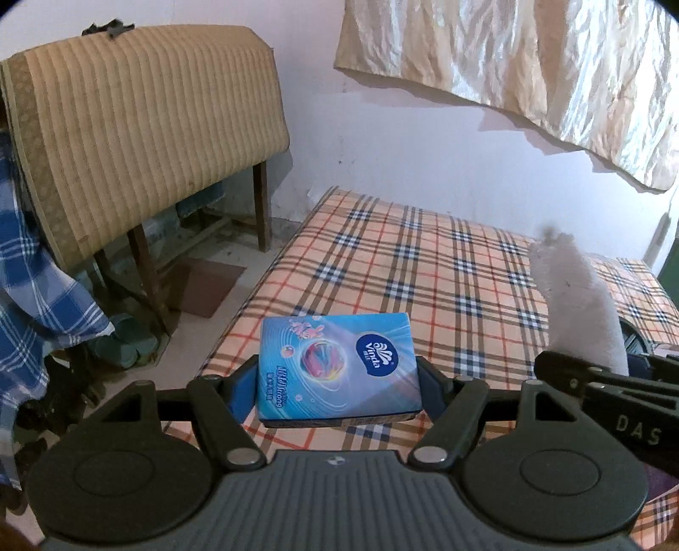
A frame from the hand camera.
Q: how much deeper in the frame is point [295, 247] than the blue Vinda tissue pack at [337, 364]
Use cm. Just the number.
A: 36.3
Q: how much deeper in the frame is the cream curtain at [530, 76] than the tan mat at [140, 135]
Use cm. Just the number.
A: 16.8
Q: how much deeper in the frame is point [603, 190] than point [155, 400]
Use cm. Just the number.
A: 71.1
